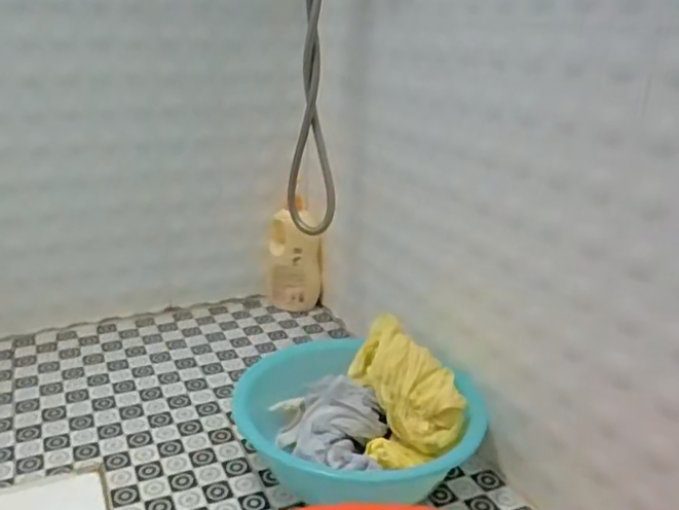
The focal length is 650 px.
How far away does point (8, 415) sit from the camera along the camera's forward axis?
0.950m

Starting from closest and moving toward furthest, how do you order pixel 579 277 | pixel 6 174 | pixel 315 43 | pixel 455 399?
1. pixel 579 277
2. pixel 455 399
3. pixel 315 43
4. pixel 6 174

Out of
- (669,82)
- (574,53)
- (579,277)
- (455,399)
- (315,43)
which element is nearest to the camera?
(669,82)

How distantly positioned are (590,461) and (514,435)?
0.410 feet

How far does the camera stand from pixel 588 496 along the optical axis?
737 mm

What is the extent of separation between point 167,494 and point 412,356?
361mm

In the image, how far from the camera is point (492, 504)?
833mm

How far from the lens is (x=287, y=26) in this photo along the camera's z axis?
101.8cm

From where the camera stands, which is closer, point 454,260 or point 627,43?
point 627,43

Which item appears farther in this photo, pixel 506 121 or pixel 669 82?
pixel 506 121

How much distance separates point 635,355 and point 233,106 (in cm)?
73.6

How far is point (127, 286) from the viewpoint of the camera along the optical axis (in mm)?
1166

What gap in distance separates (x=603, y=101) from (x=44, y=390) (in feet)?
2.925

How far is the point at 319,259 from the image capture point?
4.118ft

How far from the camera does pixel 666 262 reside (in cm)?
60.3

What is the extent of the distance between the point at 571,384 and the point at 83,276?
81.4 centimetres

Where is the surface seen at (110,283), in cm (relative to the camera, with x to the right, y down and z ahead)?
(-41.1, 5.1, 114.6)

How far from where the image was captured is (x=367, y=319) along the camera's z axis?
1.122 metres

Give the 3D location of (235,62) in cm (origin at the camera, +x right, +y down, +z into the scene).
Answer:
(-16.8, -31.2, 104.6)

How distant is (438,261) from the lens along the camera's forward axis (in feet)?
2.975

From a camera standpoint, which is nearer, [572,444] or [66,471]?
[572,444]

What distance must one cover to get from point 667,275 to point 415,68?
16.40 inches

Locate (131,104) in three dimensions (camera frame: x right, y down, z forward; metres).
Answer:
(-0.338, -0.246, 1.043)
